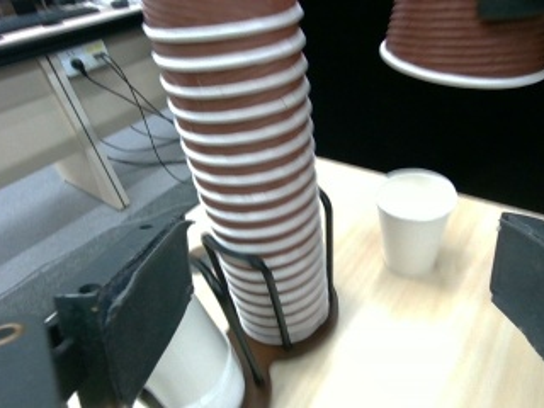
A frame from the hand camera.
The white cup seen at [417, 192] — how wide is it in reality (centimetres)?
about 6.4 cm
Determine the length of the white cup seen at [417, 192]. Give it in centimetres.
about 10.9 cm
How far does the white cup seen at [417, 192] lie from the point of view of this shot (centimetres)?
about 38.1 cm
